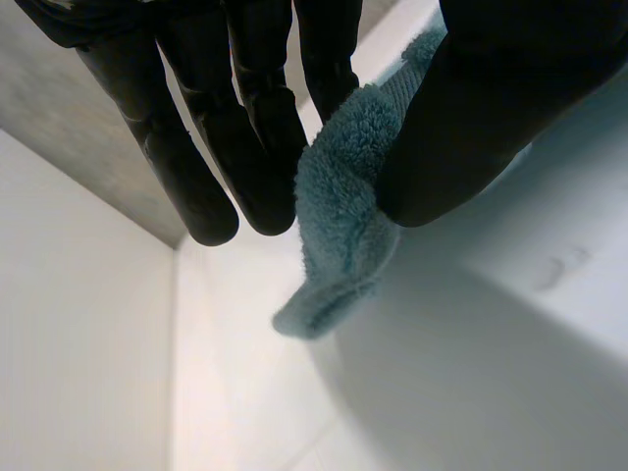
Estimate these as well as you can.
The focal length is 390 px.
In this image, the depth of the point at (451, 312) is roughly 7 in.
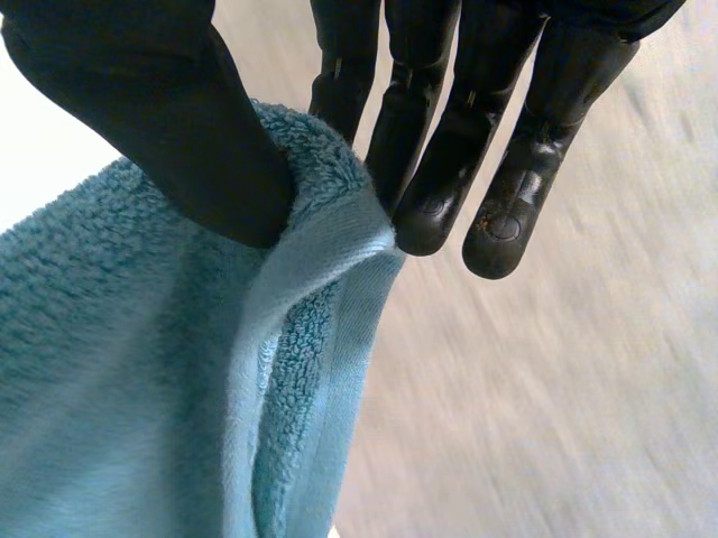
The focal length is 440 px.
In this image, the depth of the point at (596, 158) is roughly 20 in.
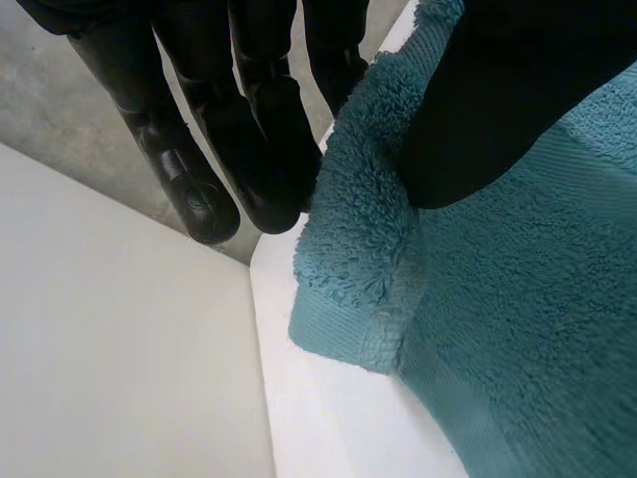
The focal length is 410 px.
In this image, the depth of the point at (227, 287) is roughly 20 in.
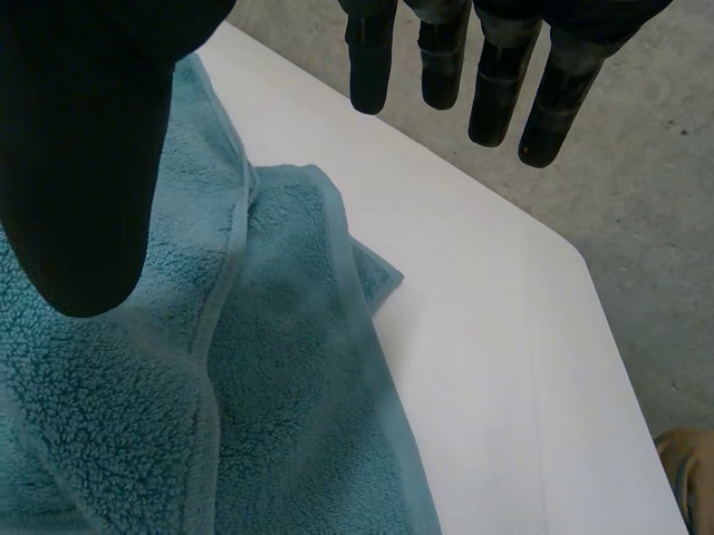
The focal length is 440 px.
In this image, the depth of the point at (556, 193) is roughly 27 in.
